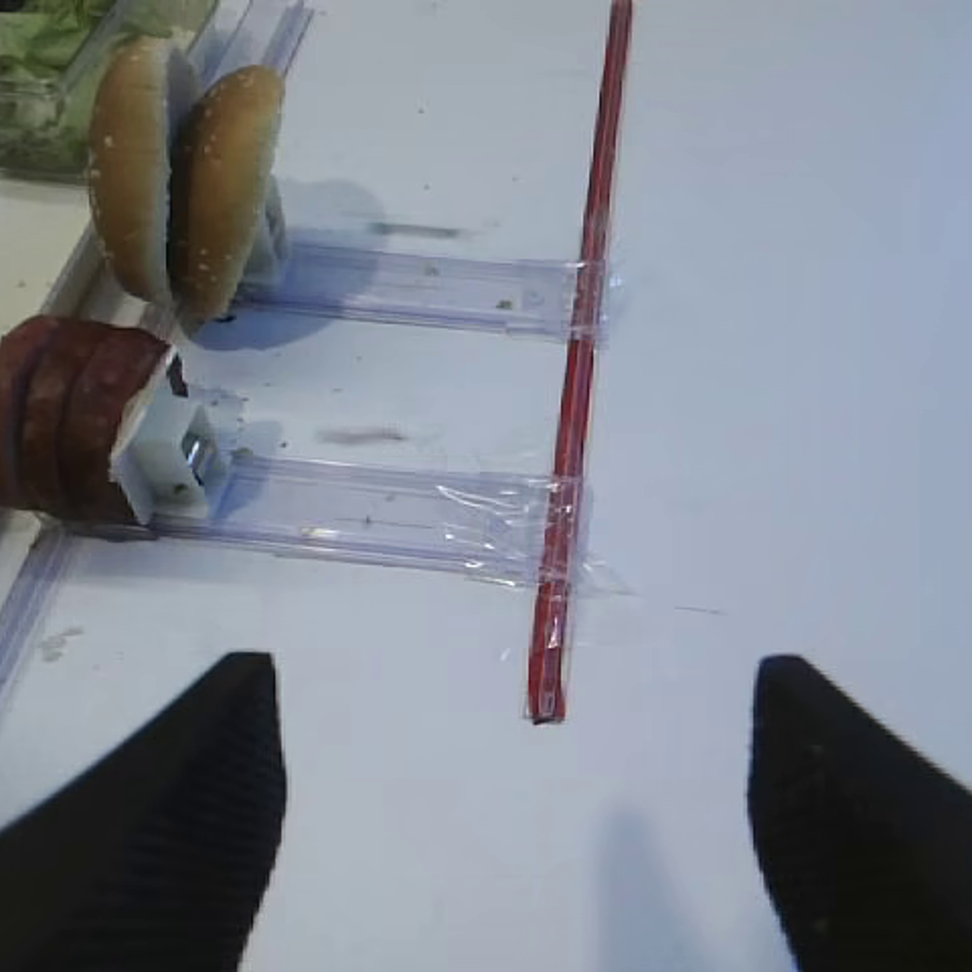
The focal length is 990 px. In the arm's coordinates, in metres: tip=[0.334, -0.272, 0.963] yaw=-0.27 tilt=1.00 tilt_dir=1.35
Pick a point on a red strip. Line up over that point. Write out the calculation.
Red strip: at (545, 687)
Spot straight below the gripper: (560, 959)
Gap right in the image ≈ -0.003 m
Gap up in the image ≈ 0.074 m
Image right, in the arm's axes = (cos(yaw), sin(yaw)) = (cos(-0.27), sin(-0.27)) = (0.964, -0.267)
Image up, in the arm's axes = (-sin(yaw), cos(yaw)) = (0.267, 0.964)
Move = gap right · image right + gap up · image up = -0.003 · (0.964, -0.267) + 0.074 · (0.267, 0.964) = (0.017, 0.072) m
New position = tip + move = (0.334, -0.272) + (0.017, 0.072) = (0.351, -0.200) m
Length of the move = √(0.017² + 0.072²) = 0.074 m
Lined up to begin with (within 0.02 m)? 0.074 ≥ 0.02, so no
